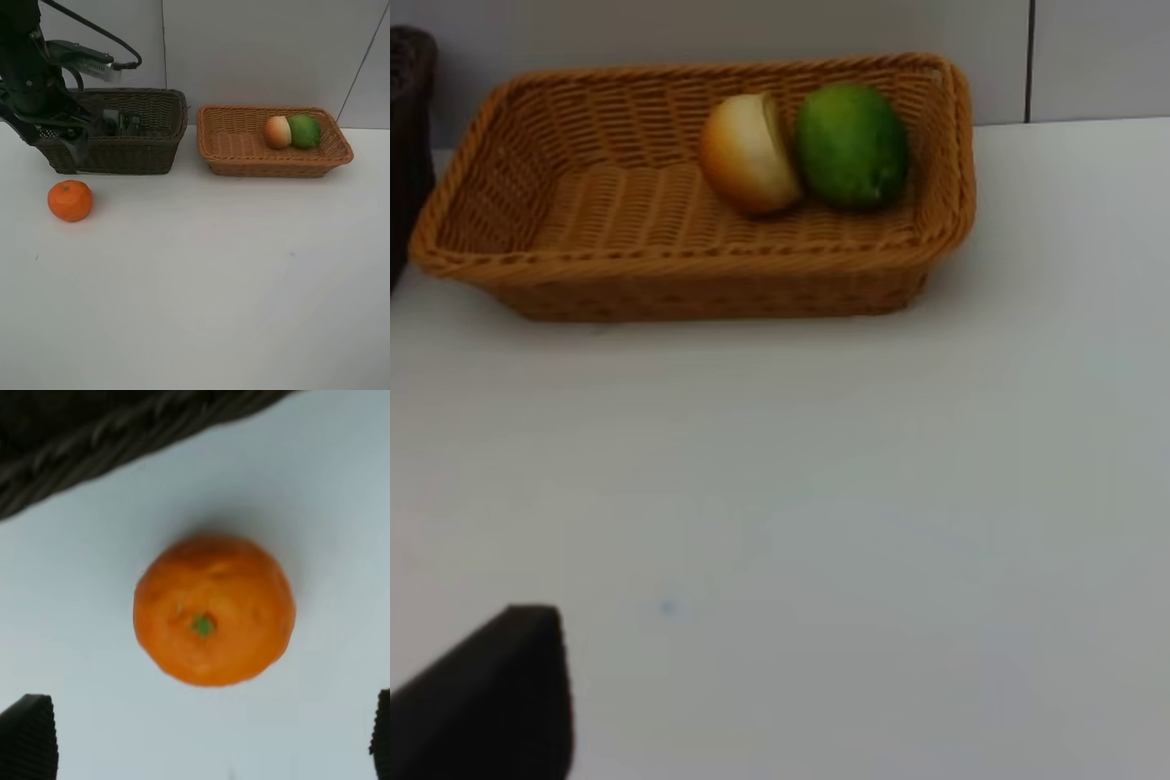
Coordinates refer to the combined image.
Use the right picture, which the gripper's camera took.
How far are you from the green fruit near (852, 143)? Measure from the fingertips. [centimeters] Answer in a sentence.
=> It measures 43.5 cm.
